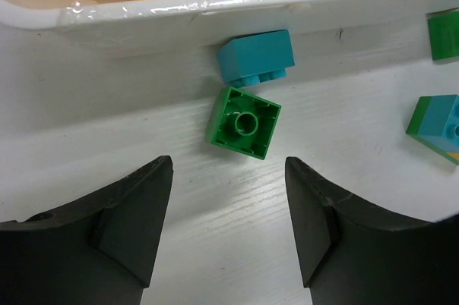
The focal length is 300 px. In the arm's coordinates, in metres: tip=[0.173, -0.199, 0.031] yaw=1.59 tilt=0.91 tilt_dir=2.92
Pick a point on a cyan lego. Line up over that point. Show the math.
Cyan lego: at (251, 60)
Spot straight below the gripper: (220, 157)
Error right in the picture ≈ 0.010 m
Error up in the picture ≈ 0.052 m
Picture right, in the arm's axes = (cos(yaw), sin(yaw)) = (cos(1.59), sin(1.59)) = (-0.019, 1.000)
Picture up, in the arm's axes = (-sin(yaw), cos(yaw)) = (-1.000, -0.019)
Move = error right · picture right + error up · picture up = 0.010 · (-0.019, 1.000) + 0.052 · (-1.000, -0.019) = (-0.052, 0.009) m
New position = tip + move = (0.173, -0.199) + (-0.052, 0.009) = (0.121, -0.190) m
Distance to move = √((-0.052)² + 0.009²) = 0.053 m
Lined up before moving (within 0.02 m)? 0.053 ≥ 0.02, so no
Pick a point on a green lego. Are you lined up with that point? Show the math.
Green lego: at (245, 118)
Spot straight below the gripper: (220, 157)
Error right in the picture ≈ 0.010 m
Error up in the picture ≈ 0.023 m
Picture right, in the arm's axes = (cos(yaw), sin(yaw)) = (cos(1.59), sin(1.59)) = (-0.019, 1.000)
Picture up, in the arm's axes = (-sin(yaw), cos(yaw)) = (-1.000, -0.019)
Move = error right · picture right + error up · picture up = 0.010 · (-0.019, 1.000) + 0.023 · (-1.000, -0.019) = (-0.023, 0.010) m
New position = tip + move = (0.173, -0.199) + (-0.023, 0.010) = (0.150, -0.189) m
Distance to move = √((-0.023)² + 0.010²) = 0.025 m
Lined up (within 0.02 m)? 0.025 ≥ 0.02, so no
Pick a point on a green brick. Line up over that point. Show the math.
Green brick: at (420, 111)
Spot straight below the gripper: (220, 157)
Error right in the picture ≈ 0.151 m
Error up in the picture ≈ 0.029 m
Picture right, in the arm's axes = (cos(yaw), sin(yaw)) = (cos(1.59), sin(1.59)) = (-0.019, 1.000)
Picture up, in the arm's axes = (-sin(yaw), cos(yaw)) = (-1.000, -0.019)
Move = error right · picture right + error up · picture up = 0.151 · (-0.019, 1.000) + 0.029 · (-1.000, -0.019) = (-0.032, 0.150) m
New position = tip + move = (0.173, -0.199) + (-0.032, 0.150) = (0.141, -0.049) m
Distance to move = √((-0.032)² + 0.150²) = 0.153 m
Lined up before moving (within 0.02 m)? 0.153 ≥ 0.02, so no
